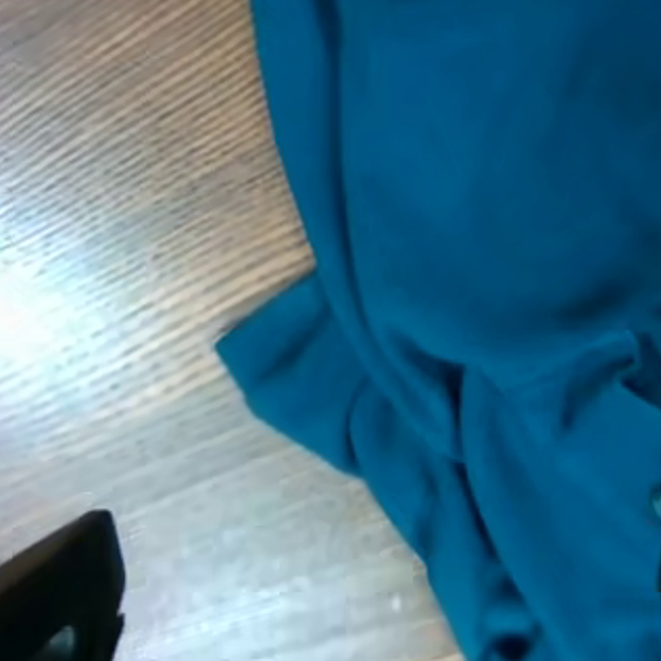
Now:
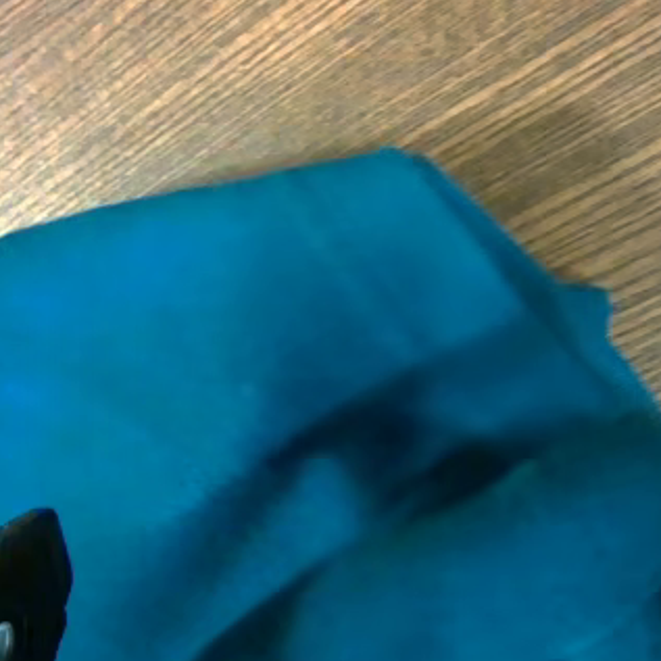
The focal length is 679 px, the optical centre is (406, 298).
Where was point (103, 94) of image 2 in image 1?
out of view
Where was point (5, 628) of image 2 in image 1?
on the gripper
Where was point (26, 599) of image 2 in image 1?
on the gripper
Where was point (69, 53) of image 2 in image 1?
out of view
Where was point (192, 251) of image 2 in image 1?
out of view
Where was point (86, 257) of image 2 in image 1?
out of view
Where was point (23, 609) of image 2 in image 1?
on the gripper
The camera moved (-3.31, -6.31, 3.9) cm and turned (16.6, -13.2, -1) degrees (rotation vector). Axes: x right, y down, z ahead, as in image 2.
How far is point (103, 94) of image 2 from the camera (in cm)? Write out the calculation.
In image 1: out of view, so can't triangulate
Estimated depth ~ 18.1 cm
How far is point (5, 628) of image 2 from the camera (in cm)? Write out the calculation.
In image 1: it moves with the camera, so can't triangulate
Estimated depth ~ 8.0 cm
